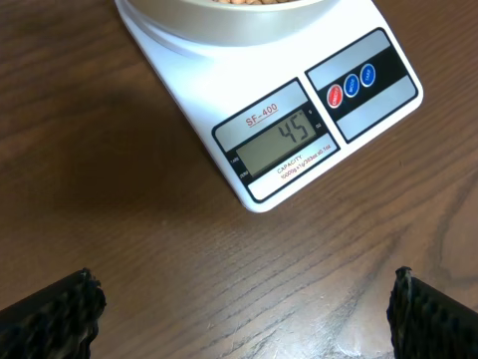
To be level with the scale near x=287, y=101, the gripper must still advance 13.8 cm.
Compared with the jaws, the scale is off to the right.
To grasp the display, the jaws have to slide right.
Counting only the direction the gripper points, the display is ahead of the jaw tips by 12.6 cm.
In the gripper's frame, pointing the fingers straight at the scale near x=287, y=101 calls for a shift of 2.5 cm to the right and 2.6 cm up.
